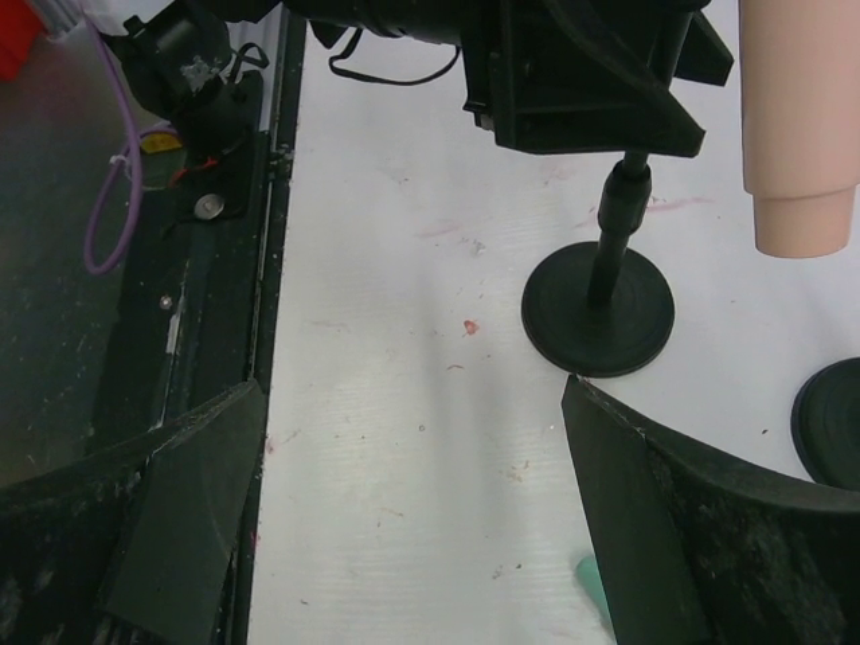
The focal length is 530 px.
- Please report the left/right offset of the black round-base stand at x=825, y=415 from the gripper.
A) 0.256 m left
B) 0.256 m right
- B
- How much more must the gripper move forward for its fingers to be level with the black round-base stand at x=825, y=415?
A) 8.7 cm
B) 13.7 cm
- A
